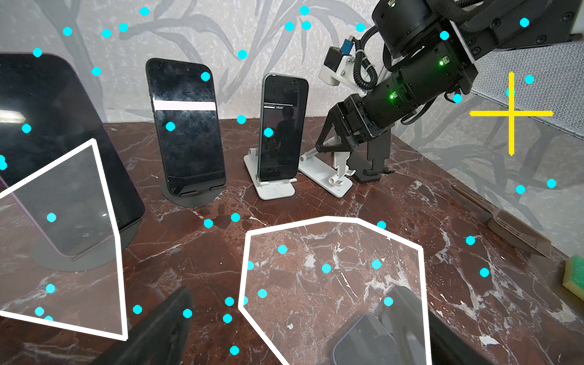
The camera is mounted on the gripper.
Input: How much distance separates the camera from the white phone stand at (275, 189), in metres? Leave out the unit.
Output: 0.345
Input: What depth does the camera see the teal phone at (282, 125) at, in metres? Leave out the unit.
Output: 0.302
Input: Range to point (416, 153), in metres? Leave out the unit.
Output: 0.655
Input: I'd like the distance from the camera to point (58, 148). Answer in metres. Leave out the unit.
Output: 0.165
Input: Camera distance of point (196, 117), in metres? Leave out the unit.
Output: 0.254
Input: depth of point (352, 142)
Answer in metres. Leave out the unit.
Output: 0.305
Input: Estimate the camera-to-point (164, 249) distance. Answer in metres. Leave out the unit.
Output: 0.237
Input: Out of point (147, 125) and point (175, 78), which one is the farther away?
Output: point (147, 125)
